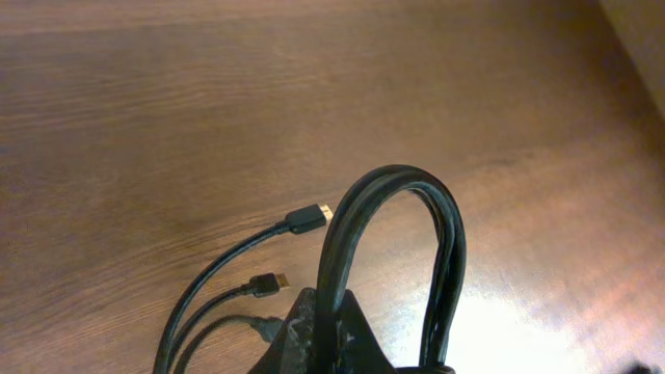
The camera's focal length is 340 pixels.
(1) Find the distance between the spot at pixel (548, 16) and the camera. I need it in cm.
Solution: Roughly 61.4 centimetres.
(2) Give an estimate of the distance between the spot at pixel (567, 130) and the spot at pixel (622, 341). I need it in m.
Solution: Around 0.316 metres, point to point.
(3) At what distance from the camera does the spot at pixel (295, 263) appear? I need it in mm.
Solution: About 350 millimetres from the camera.
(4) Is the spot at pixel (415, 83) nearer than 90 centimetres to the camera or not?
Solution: yep
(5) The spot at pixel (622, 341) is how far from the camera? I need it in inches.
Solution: I'd estimate 18.1 inches.
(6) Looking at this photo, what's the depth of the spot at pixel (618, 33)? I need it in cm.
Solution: About 67.0 centimetres.
